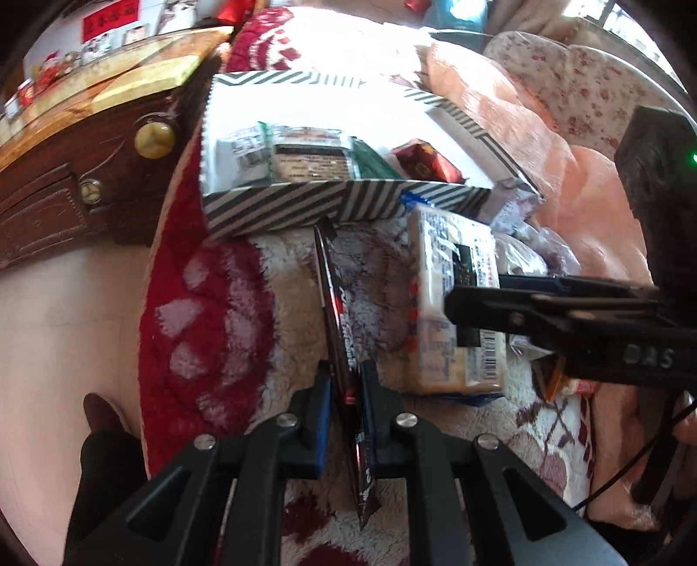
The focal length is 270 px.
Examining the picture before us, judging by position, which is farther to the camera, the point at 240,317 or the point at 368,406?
the point at 240,317

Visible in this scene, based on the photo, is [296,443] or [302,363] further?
[302,363]

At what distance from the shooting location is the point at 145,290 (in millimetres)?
145

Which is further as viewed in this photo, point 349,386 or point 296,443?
point 349,386

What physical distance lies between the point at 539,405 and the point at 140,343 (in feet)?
0.905

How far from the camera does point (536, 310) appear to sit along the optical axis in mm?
86

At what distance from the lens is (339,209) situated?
6.03 inches

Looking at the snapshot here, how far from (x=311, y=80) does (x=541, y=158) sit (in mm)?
326

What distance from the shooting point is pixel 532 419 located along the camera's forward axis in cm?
14.2

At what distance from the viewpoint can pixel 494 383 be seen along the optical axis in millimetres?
120

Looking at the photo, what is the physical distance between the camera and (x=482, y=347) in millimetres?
125

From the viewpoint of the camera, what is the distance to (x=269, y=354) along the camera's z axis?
0.400 ft

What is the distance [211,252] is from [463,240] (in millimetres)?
147

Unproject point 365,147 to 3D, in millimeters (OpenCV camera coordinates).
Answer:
(17, -130, 203)

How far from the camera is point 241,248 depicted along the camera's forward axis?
0.145 m

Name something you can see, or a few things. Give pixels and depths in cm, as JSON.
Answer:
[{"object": "long dark coffee stick packet", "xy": [344, 348], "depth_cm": 11.4}, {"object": "striped box", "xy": [305, 205], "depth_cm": 14.0}]

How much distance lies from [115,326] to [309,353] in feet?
1.981

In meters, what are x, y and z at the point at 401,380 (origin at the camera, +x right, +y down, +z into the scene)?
(0.028, 0.041, 0.128)
